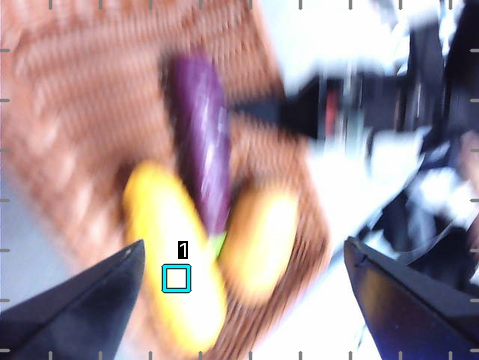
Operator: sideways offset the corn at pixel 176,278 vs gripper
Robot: 0.050 m to the left, roughly.
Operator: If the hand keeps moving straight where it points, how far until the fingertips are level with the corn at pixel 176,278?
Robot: Around 0.093 m forward.
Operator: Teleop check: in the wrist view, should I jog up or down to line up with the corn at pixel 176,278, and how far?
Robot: About 0.082 m down.
